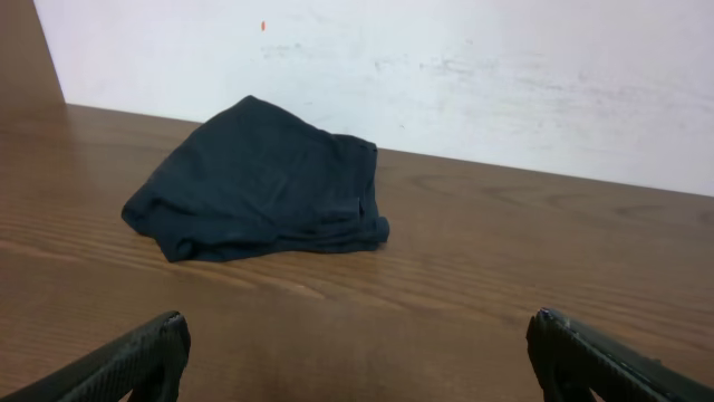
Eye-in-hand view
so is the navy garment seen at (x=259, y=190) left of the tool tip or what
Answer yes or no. Yes.
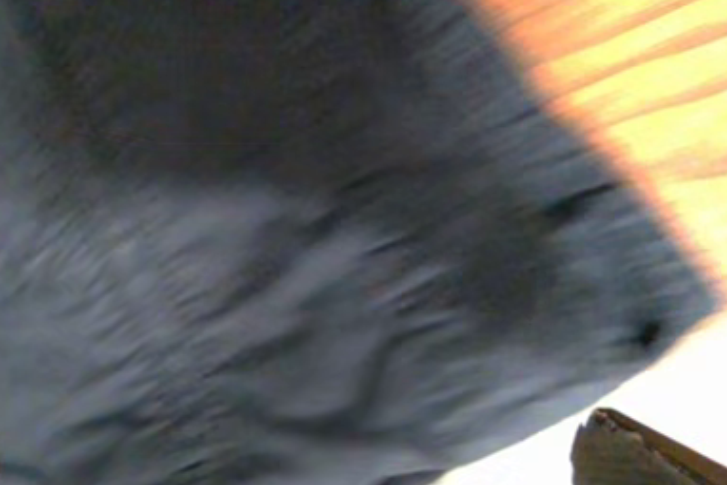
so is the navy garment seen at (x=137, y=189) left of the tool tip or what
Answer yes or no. Yes.
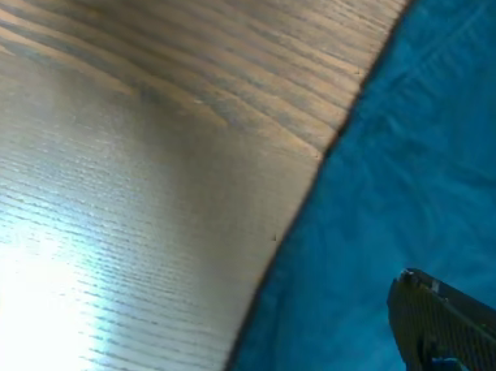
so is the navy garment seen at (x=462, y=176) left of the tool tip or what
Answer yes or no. No.
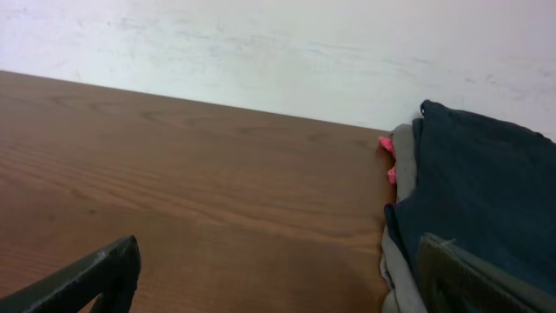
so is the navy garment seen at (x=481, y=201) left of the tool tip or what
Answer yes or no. No.
